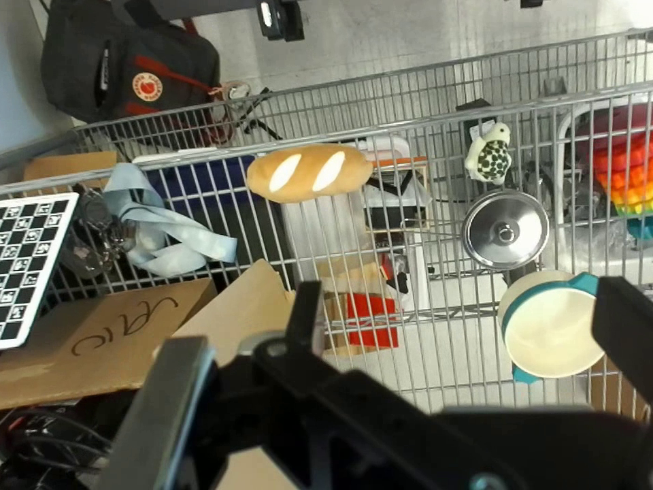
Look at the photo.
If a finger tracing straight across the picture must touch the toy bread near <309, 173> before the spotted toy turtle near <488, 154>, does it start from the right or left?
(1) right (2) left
2
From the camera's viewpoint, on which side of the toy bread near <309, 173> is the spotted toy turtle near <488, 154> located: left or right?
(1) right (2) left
1
